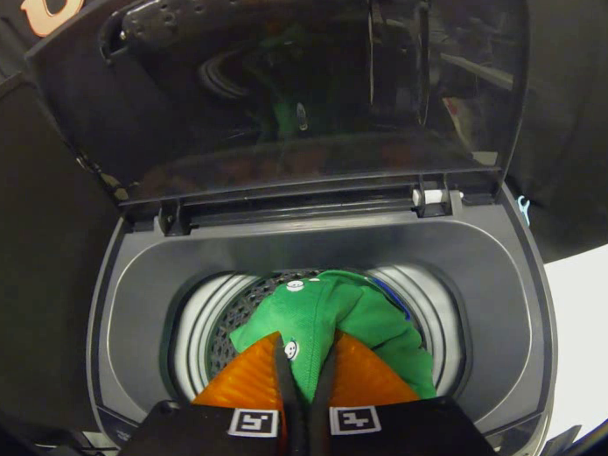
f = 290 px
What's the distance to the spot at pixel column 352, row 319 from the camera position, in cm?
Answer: 14.1
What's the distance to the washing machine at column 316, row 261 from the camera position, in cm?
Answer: 29.0
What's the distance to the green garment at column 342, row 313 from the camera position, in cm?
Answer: 14.0
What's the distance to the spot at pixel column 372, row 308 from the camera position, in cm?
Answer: 14.8
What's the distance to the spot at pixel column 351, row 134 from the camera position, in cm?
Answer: 20.3
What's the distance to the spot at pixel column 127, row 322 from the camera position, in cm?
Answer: 24.2
